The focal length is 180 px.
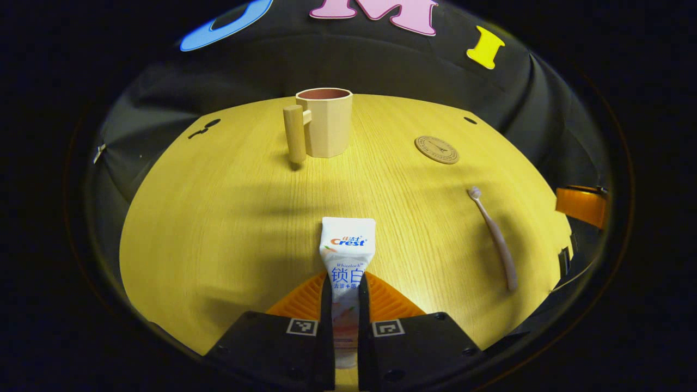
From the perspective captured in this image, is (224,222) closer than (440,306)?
No

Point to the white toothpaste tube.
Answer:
(347,245)

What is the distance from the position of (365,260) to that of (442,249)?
9.9 centimetres

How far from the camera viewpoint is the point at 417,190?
215 mm

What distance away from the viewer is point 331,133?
0.210 m

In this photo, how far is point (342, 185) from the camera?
0.210 metres

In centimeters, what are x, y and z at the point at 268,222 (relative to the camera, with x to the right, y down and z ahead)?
(-8.5, 2.7, 17.3)

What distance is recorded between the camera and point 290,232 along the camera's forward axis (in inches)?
6.63

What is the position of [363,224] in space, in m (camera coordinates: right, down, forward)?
(0.014, 0.023, 0.150)

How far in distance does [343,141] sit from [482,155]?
314 millimetres

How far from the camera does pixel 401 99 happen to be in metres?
0.433

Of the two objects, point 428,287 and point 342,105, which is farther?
point 342,105

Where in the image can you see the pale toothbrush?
[504, 256]

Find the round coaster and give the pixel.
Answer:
(437, 148)

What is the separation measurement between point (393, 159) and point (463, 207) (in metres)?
0.130

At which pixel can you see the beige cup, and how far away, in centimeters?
(323,129), 20.2 centimeters

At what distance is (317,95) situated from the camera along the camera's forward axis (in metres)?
0.198

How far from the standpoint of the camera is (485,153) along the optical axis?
30.2 centimetres

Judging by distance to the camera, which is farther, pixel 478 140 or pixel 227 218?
pixel 478 140

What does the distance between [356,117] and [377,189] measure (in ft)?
0.702

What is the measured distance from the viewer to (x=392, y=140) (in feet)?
0.924
